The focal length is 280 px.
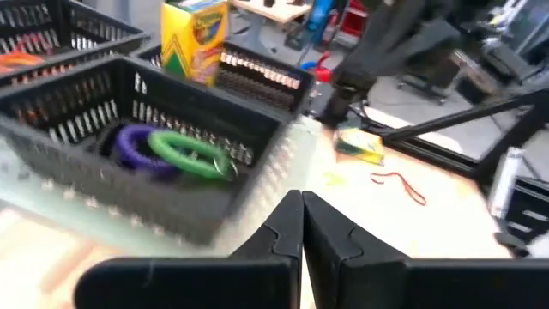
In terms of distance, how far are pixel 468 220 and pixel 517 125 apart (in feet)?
0.730

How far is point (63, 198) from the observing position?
17.8cm

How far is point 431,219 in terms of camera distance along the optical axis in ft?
1.640

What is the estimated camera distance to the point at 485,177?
0.628 metres

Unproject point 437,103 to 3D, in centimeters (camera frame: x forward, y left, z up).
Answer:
(352.6, -205.0, 68.6)

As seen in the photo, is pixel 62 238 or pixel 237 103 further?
pixel 62 238

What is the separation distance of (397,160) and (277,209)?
1.981 feet

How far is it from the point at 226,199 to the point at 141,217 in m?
0.059

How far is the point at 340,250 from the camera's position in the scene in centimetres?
6.2

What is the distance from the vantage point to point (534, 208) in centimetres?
63.6

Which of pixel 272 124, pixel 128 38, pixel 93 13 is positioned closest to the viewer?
pixel 272 124

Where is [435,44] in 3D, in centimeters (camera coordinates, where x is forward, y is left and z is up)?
(24.7, -14.2, 10.1)

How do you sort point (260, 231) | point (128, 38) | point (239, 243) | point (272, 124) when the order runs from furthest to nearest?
point (128, 38)
point (272, 124)
point (239, 243)
point (260, 231)

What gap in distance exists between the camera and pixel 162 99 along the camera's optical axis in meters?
0.241

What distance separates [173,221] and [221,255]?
0.123ft

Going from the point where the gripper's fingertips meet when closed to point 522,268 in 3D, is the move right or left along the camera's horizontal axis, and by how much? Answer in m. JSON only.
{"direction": "right", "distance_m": 0.021}

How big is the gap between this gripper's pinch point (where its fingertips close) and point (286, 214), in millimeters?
29

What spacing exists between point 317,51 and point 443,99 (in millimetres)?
1813

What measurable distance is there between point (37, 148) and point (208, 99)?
0.385 feet

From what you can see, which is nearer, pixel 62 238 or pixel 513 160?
pixel 62 238

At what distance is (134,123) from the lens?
0.827 feet

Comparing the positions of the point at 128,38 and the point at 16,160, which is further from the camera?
the point at 128,38

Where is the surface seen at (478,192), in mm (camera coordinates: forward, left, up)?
(610, -447, -79)

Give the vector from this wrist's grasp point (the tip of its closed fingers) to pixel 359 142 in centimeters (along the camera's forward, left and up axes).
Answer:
(48.1, -16.7, 4.9)

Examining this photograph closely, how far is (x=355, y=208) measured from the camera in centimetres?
47.0

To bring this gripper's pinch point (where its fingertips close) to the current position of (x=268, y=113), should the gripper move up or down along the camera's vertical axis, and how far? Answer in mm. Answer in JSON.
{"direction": "up", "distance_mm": 54}

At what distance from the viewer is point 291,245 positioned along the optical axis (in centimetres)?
6.4
